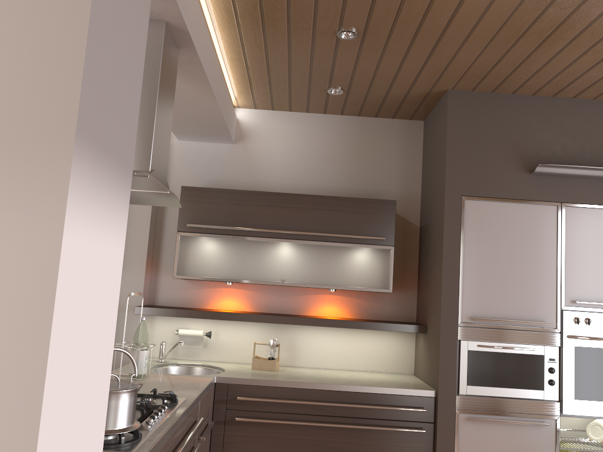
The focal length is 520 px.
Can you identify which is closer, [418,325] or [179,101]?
[179,101]

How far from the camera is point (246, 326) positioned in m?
3.58

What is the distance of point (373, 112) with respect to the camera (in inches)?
145

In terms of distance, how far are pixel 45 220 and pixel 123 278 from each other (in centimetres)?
248

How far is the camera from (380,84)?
3177 millimetres

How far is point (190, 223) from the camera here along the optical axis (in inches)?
132

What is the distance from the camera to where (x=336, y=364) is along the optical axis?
3.56m

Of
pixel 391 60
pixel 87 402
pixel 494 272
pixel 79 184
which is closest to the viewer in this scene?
pixel 79 184

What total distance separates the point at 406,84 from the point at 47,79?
2.40 meters

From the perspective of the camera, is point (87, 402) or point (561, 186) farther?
point (561, 186)

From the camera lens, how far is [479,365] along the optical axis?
9.81 feet

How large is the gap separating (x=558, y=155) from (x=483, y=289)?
94 centimetres

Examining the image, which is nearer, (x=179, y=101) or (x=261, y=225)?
(x=179, y=101)

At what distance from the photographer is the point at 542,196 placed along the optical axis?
10.2ft

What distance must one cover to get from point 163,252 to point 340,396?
5.12 feet

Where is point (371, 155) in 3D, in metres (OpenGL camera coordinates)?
(0.50, 0.50, -3.74)

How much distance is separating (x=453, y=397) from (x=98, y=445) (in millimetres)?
2144

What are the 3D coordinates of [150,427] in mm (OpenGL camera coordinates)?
(-532, -710, -1838)

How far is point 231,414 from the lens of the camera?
297 centimetres

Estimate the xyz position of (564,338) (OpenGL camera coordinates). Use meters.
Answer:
(1.52, -0.65, -3.01)

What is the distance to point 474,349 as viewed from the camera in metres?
3.00

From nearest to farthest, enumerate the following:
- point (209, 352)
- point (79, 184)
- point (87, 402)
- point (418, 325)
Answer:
point (79, 184)
point (87, 402)
point (418, 325)
point (209, 352)

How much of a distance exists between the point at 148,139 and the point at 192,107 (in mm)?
1113
